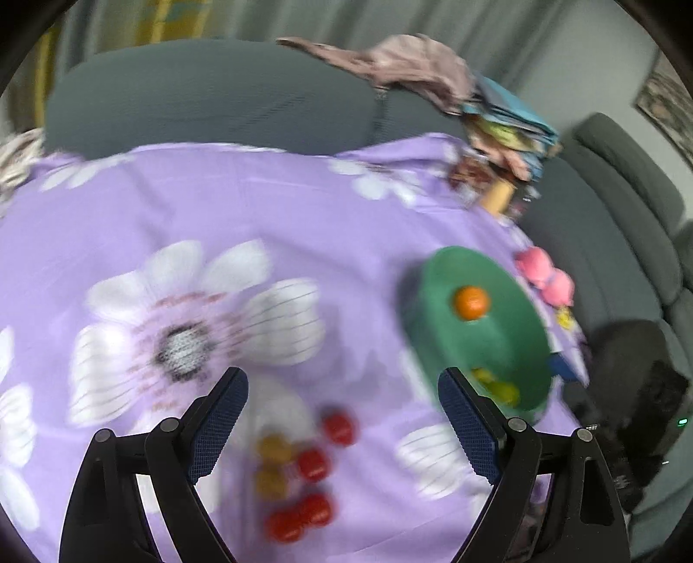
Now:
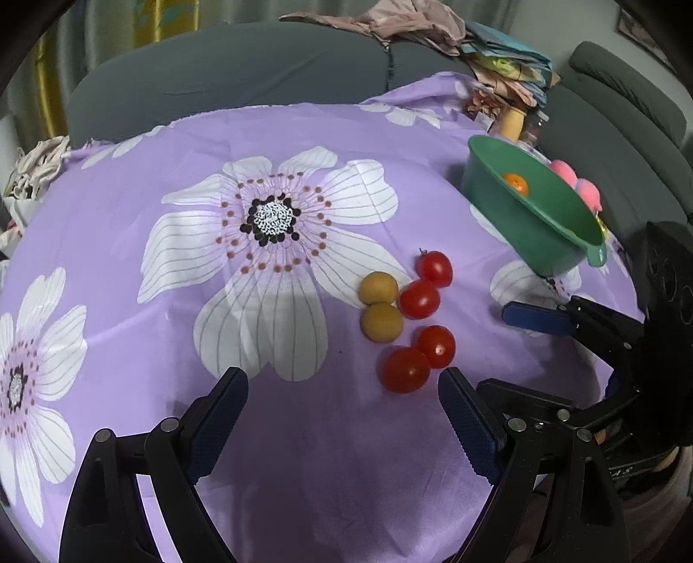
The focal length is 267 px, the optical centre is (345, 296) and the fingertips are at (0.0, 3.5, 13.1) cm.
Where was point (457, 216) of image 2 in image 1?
[384, 359]
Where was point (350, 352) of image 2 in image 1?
[243, 498]
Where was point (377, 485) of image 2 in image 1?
out of view
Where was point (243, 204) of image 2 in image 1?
[158, 330]
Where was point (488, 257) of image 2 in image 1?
[404, 418]
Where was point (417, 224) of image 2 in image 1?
[337, 365]
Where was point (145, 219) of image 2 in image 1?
[75, 314]
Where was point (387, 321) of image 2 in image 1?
[275, 484]
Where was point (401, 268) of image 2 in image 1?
[306, 421]
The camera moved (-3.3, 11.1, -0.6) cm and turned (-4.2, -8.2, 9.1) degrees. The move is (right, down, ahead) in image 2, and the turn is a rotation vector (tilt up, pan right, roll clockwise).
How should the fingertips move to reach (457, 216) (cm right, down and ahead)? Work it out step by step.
Match in image 1: (384, 359)
Lens distortion: too large to triangulate
Depth: about 23.4 cm
Right of the camera: about 10.9 cm
Down from the camera: about -7.8 cm
From the fingertips = (right, down, depth) - fingertips = (10.9, -7.8, 23.4) - (0.0, 3.5, 13.1) = (10.9, -11.3, 10.3) cm
Would closing now pinch that exact spot? no
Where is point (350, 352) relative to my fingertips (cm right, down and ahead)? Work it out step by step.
Match in image 1: (243, 498)
Lens distortion: too large to triangulate
Depth: about 17.2 cm
Right of the camera = (x - centre x) * depth / focal length = (350 - 345) * 17.2 / 267 = 0.3 cm
Down from the camera = (y - centre y) * depth / focal length = (352 - 296) * 17.2 / 267 = 3.6 cm
From the fingertips = (right, down, depth) - fingertips = (0.3, 3.6, 17.2) - (0.0, 3.5, 13.1) = (0.3, 0.1, 4.1) cm
Would closing now pinch that exact spot? no
